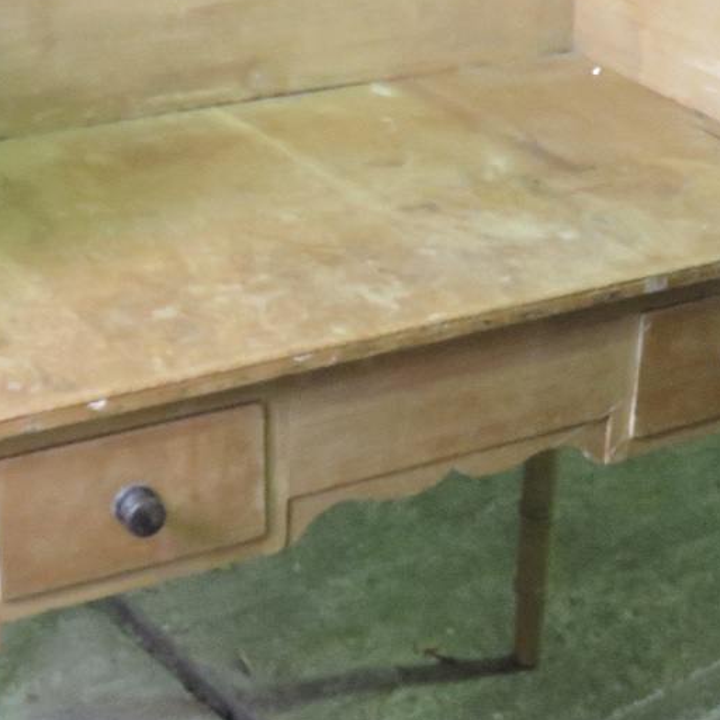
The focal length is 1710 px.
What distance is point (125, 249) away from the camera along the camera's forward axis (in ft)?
4.91

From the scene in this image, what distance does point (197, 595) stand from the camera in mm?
2491

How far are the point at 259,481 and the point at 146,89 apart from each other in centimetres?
57

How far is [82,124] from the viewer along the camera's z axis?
1.78 meters

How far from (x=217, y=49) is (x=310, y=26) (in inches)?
4.4

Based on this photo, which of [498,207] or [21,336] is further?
[498,207]

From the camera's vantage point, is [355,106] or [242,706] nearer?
[355,106]

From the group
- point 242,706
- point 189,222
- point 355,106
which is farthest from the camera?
point 242,706

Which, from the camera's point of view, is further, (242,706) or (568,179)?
(242,706)

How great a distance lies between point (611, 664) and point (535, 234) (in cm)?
99

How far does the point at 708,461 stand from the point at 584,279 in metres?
1.54

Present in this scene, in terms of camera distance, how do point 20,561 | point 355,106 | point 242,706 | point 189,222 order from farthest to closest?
point 242,706
point 355,106
point 189,222
point 20,561

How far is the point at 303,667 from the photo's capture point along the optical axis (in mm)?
2336

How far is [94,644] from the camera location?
2.37m

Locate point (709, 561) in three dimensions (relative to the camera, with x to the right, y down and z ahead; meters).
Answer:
(0.54, 0.31, 2.62)

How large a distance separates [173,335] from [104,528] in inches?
6.3

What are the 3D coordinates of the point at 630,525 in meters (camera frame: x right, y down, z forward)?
(0.43, 0.26, 2.72)

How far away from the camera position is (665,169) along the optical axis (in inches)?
67.1

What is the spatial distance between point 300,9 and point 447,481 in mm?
1171

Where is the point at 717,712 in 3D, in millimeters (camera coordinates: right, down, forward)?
(478, 470, 2268)

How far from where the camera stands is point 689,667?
2.36 m

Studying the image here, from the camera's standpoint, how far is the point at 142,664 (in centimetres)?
233

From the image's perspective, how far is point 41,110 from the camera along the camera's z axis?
5.74 feet
